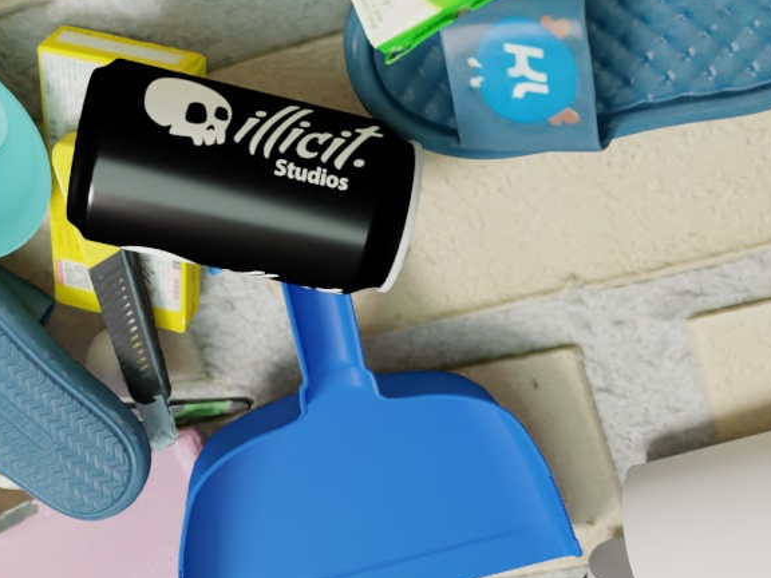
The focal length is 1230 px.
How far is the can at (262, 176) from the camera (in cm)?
54.8
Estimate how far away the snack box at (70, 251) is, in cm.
62.2
